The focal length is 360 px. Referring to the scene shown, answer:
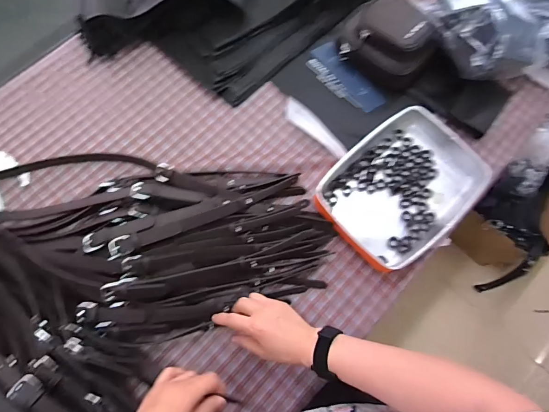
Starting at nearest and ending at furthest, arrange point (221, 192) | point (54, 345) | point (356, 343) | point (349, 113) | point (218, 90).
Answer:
point (356, 343) < point (54, 345) < point (221, 192) < point (218, 90) < point (349, 113)

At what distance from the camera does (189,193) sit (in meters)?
0.594

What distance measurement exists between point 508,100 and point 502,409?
0.615m

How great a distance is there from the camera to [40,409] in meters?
0.445

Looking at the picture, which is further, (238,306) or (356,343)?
(238,306)

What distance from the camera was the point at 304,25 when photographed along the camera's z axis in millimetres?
739

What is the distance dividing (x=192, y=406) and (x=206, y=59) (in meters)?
0.595

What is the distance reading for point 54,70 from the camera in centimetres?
70.3

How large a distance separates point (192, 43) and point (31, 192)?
40.2 cm

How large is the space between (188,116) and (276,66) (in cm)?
20.0

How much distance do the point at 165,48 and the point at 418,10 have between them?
0.476 m

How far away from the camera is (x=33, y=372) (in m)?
0.464

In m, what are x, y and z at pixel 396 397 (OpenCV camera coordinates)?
(0.135, 0.212, 0.394)

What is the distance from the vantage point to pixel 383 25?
0.671 meters

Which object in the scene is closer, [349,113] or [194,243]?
[194,243]

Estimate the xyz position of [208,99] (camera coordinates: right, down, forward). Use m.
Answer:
(-0.128, -0.205, 0.701)

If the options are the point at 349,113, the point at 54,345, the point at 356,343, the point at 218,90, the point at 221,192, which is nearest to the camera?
the point at 356,343

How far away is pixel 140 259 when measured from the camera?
1.733ft

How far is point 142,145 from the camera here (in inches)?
26.33

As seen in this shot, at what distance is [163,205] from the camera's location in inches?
22.70

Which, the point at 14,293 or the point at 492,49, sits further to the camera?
the point at 492,49

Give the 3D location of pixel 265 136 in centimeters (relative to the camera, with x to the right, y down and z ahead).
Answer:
(-1.6, -13.1, 68.3)

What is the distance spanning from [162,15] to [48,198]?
0.391 m
